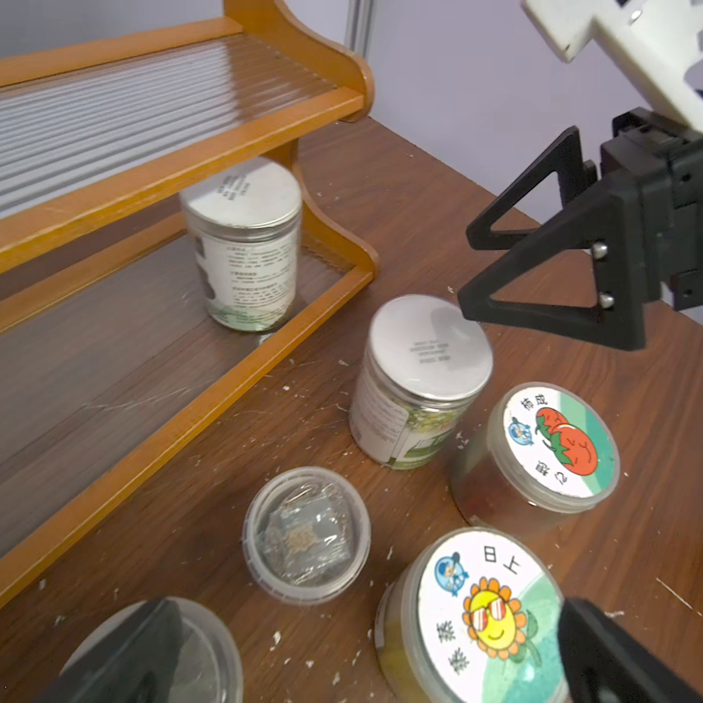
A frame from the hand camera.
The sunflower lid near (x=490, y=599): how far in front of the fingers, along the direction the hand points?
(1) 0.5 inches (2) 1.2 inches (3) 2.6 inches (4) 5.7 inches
(3)

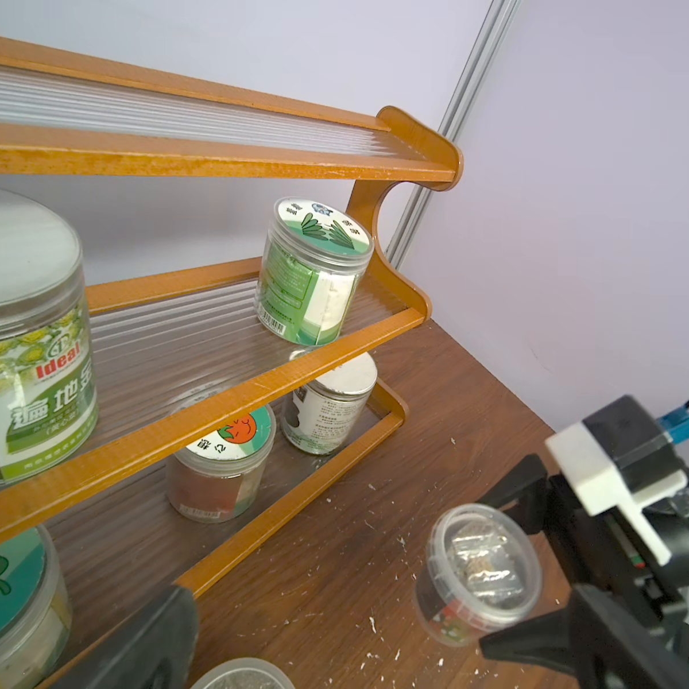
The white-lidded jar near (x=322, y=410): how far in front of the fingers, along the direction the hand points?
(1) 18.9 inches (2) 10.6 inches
(2)

